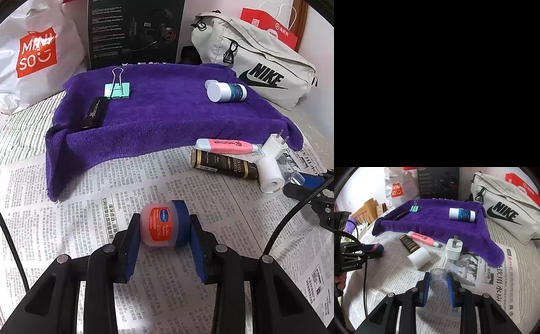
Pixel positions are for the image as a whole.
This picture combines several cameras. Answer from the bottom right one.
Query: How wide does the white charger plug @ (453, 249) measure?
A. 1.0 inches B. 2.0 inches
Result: A.
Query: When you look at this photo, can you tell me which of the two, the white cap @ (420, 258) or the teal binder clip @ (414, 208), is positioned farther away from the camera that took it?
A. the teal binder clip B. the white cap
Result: A.
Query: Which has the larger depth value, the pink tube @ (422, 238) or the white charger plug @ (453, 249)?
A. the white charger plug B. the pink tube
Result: B.
